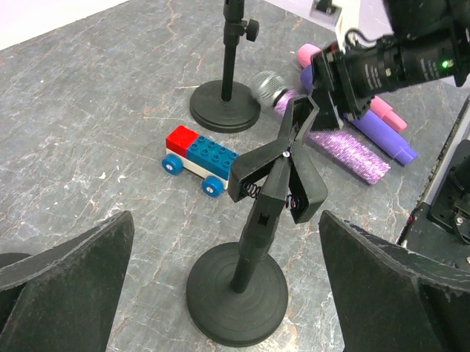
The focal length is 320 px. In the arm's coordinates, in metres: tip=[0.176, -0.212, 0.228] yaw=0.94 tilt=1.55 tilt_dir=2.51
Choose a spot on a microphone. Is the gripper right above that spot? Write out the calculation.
Microphone: pixel (335, 144)
Where the gripper would land: (209, 330)
Gap right in the image: about 0.171 m
Gap up in the image: about 0.242 m
Image right, in the arm's axes = (cos(yaw), sin(yaw)) = (cos(0.94), sin(0.94)) = (0.590, 0.808)
Image up, in the arm's axes = (-sin(yaw), cos(yaw)) = (-0.808, 0.590)
Move = gap right * image right + gap up * image up = 0.171 * (0.590, 0.808) + 0.242 * (-0.808, 0.590) = (-0.095, 0.281) m
Goal = tip + move = (0.176, -0.212) + (-0.095, 0.281) = (0.081, 0.069) m
Distance to move = sqrt((-0.095)^2 + 0.281^2) = 0.297 m
Lined up (within 0.02 m)? 0.297 >= 0.02, so no
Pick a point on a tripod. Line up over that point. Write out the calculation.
Tripod: pixel (237, 293)
Where the gripper would land: (209, 330)
Gap right in the image: about 0.027 m
Gap up in the image: about 0.034 m
Image right, in the arm's axes = (cos(yaw), sin(yaw)) = (cos(0.94), sin(0.94)) = (0.590, 0.808)
Image up, in the arm's axes = (-sin(yaw), cos(yaw)) = (-0.808, 0.590)
Move = gap right * image right + gap up * image up = 0.027 * (0.590, 0.808) + 0.034 * (-0.808, 0.590) = (-0.012, 0.042) m
Goal = tip + move = (0.176, -0.212) + (-0.012, 0.042) = (0.164, -0.170) m
Distance to move = sqrt((-0.012)^2 + 0.042^2) = 0.044 m
Lined up already (within 0.02 m)? 0.044 >= 0.02, so no
